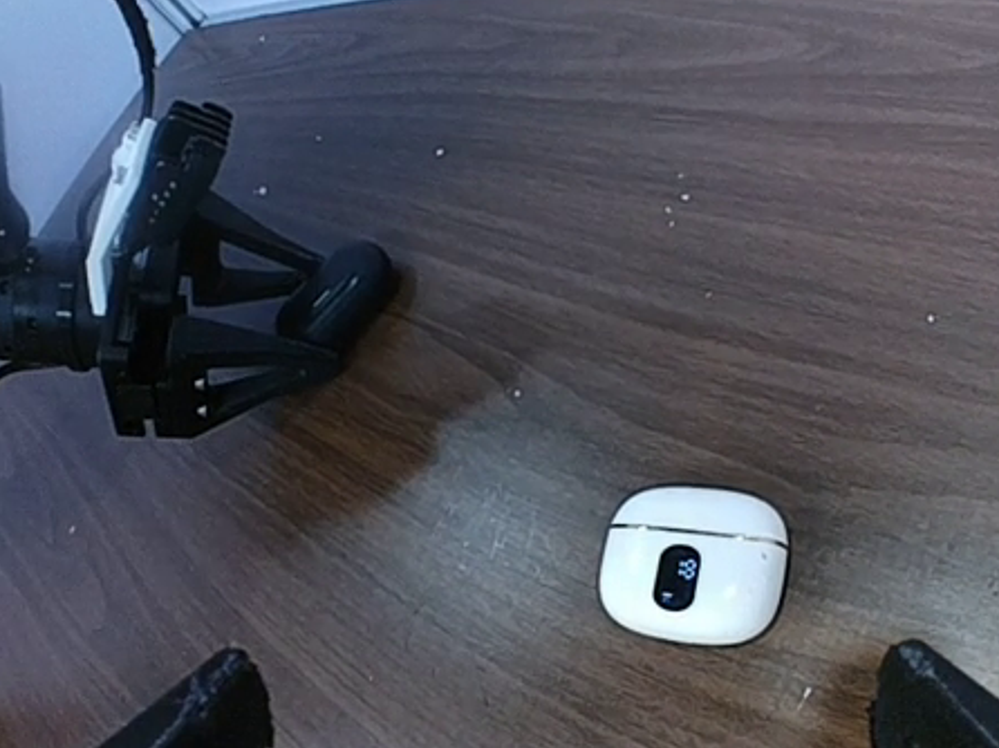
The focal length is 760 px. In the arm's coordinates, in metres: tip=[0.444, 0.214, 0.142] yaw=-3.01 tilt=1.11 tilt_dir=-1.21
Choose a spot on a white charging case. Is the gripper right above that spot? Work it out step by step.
White charging case: pixel (695, 556)
Going straight down, the gripper lands at: (761, 734)
Gap right in the picture ≈ -0.009 m
Gap up in the picture ≈ 0.050 m
Picture right, in the arm's axes = (cos(yaw), sin(yaw)) = (cos(-3.01), sin(-3.01)) = (-0.991, -0.131)
Picture up, in the arm's axes = (-sin(yaw), cos(yaw)) = (0.131, -0.991)
Move = gap right × picture right + gap up × picture up = -0.009 × (-0.991, -0.131) + 0.050 × (0.131, -0.991) = (0.015, -0.048) m
New position = tip + move = (0.444, 0.214) + (0.015, -0.048) = (0.459, 0.166) m
Length of the move = √(0.015² + (-0.048)²) = 0.050 m
Lined up (within 0.02 m)? 0.050 ≥ 0.02, so no
